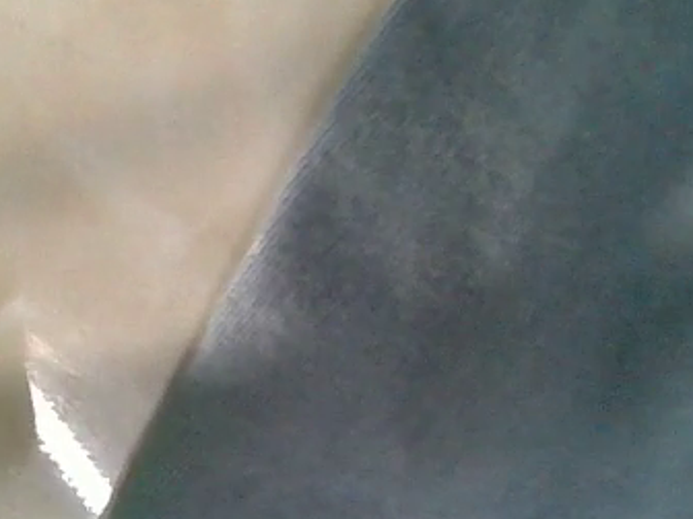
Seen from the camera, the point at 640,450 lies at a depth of 12.8 cm.
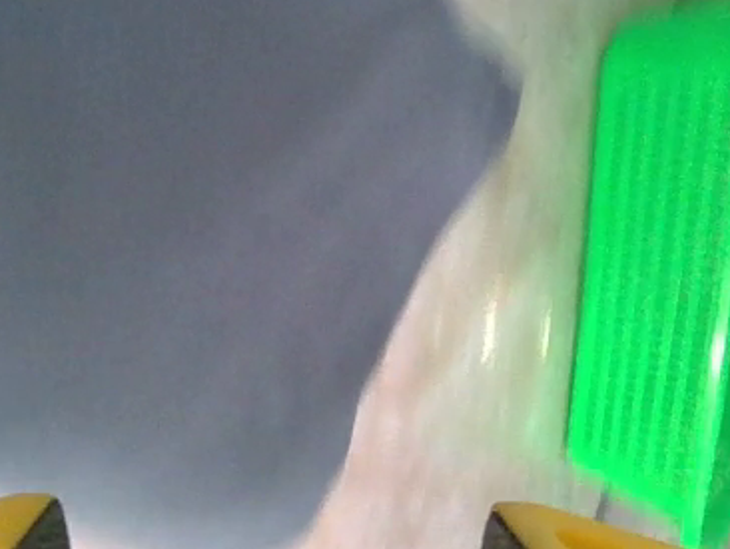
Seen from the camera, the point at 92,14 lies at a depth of 20.7 cm.
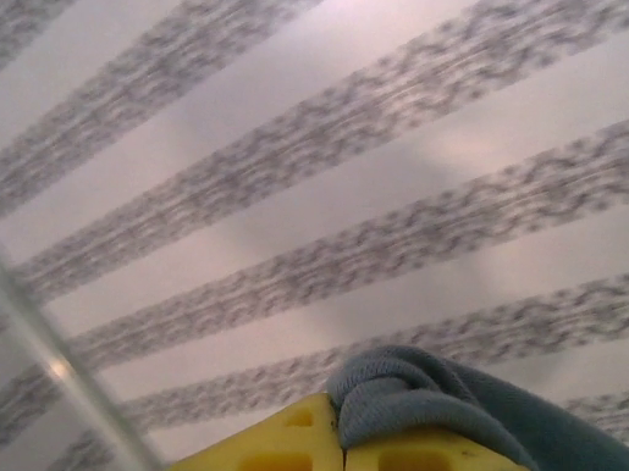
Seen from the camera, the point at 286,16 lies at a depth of 43.4 cm.
